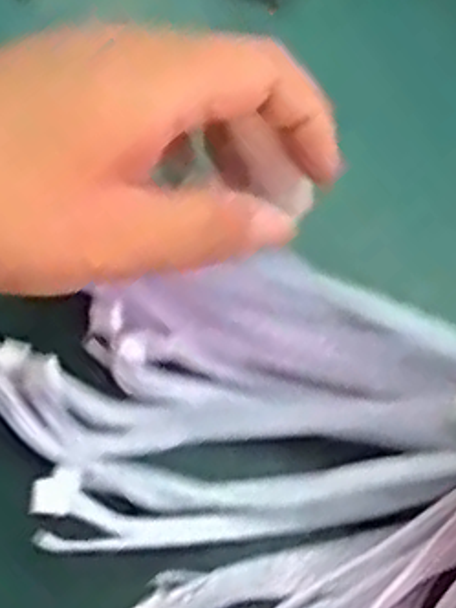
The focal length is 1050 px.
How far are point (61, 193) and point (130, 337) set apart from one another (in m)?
0.075

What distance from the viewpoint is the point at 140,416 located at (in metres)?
0.328

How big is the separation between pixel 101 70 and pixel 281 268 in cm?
9.7

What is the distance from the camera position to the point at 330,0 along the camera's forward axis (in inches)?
15.94

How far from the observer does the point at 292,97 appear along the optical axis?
0.279 metres

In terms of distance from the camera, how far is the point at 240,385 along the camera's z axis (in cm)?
32.8

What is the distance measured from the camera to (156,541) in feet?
0.999

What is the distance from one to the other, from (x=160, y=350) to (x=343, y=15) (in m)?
0.163

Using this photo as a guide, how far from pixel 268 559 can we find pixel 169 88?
14.1 centimetres

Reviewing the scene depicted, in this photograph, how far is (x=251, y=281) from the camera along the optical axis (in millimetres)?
332

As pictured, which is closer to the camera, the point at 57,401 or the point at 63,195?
the point at 63,195

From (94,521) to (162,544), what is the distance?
2.2 cm

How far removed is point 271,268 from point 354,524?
0.083 m

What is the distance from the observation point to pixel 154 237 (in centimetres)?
27.0

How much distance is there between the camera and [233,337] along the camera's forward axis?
1.088 ft

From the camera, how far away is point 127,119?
0.855 ft

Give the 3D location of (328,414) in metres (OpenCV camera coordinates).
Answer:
(0.030, 0.033, 0.312)

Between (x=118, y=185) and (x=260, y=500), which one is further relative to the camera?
(x=260, y=500)

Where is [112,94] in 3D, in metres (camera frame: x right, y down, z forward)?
(-0.028, -0.051, 0.260)

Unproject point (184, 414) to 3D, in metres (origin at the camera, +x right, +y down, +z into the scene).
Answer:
(-0.013, 0.034, 0.328)
